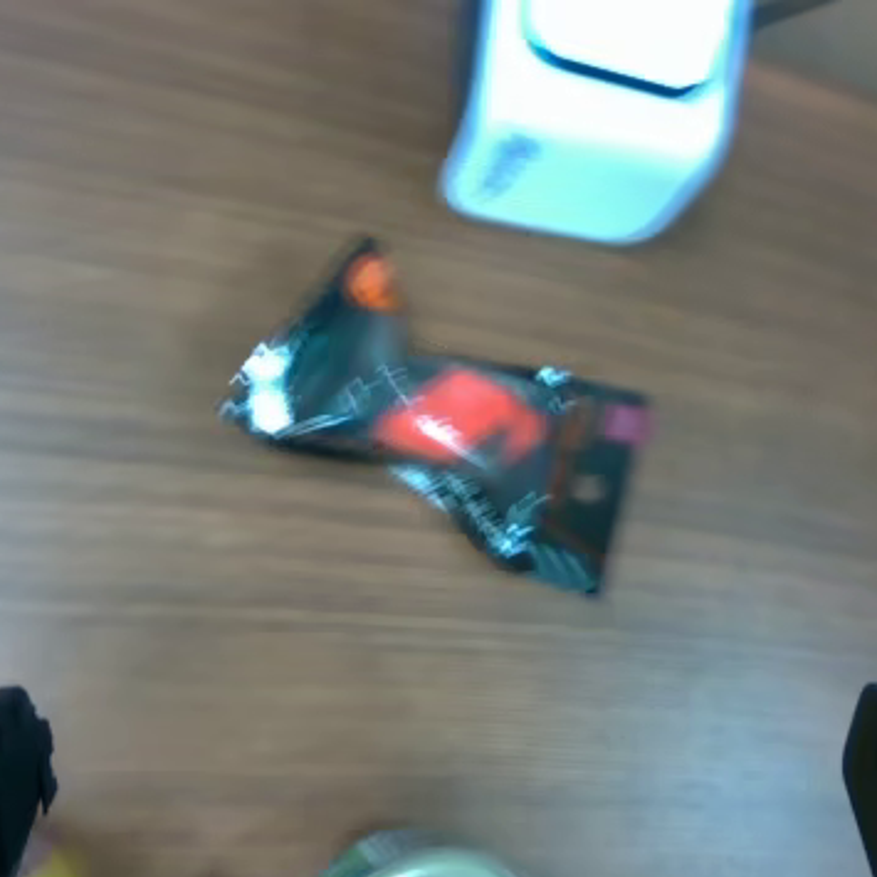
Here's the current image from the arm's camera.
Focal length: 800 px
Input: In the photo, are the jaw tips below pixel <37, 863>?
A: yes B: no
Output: B
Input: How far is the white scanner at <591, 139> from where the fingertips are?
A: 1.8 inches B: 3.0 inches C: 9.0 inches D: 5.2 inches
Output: C
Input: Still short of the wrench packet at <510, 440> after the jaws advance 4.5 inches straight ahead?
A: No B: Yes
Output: B
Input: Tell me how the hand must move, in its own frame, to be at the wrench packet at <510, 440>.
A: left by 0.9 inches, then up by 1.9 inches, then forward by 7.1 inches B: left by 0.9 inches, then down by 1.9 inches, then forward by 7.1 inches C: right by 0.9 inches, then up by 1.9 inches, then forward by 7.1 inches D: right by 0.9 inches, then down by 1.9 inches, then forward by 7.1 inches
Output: D
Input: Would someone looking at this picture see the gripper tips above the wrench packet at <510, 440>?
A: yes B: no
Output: B
